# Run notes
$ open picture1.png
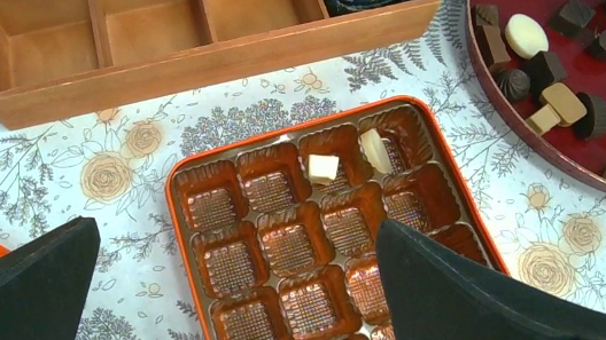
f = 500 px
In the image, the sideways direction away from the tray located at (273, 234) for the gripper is left.
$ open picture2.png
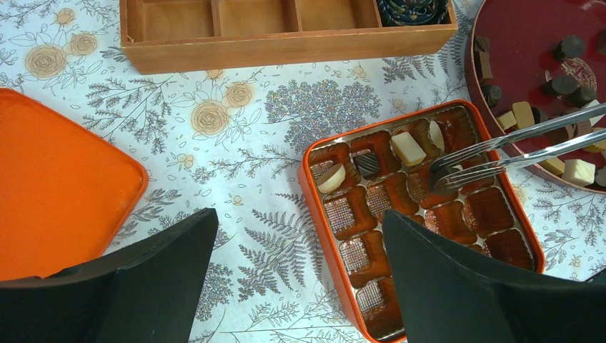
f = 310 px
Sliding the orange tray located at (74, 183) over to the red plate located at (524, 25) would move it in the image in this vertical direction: up.
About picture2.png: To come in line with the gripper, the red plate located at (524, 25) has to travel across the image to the left.
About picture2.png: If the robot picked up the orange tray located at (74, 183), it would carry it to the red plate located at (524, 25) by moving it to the right in the frame.
